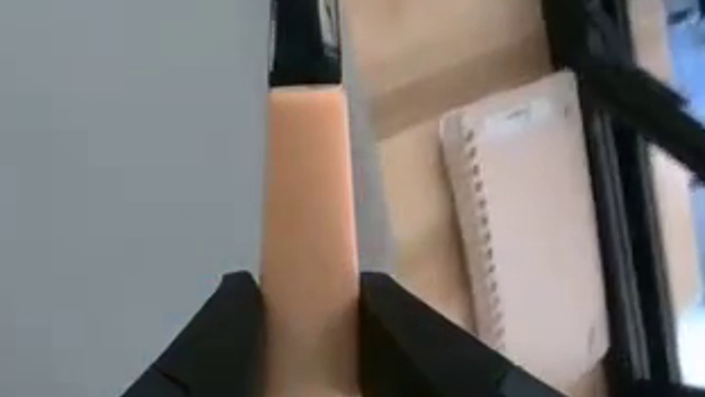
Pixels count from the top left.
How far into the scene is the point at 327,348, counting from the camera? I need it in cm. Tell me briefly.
The depth is 9.7 cm.
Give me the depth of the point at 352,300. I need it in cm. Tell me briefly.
Roughly 9.9 cm.
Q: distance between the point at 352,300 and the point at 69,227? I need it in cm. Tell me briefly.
I get 14.6 cm.
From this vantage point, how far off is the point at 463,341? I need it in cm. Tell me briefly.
8.5 cm from the camera.
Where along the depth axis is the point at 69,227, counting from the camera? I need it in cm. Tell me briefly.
Maybe 21.6 cm.
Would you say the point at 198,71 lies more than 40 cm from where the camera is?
No
